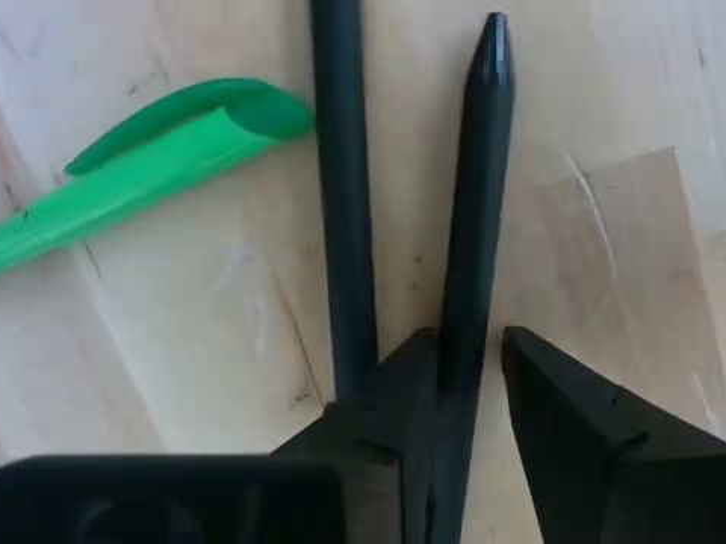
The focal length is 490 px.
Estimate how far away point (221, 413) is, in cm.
13.1
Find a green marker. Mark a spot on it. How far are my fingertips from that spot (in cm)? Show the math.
Where the fingertips would meet: pixel (484, 357), depth ≈ 10.9 cm
Green marker: pixel (120, 166), depth ≈ 10.4 cm
Forward = object depth - fingertip depth = 10.4 - 10.9 = -0.5 cm
Right of the fingertips ≈ -7.8 cm
Down from the fingertips ≈ -4.1 cm
Total distance = √(forward² + right² + down²) = √((-0.5)² + (-7.8)² + (-4.1)²) = 8.8 cm
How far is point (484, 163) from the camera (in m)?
0.097
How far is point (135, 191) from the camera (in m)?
0.105
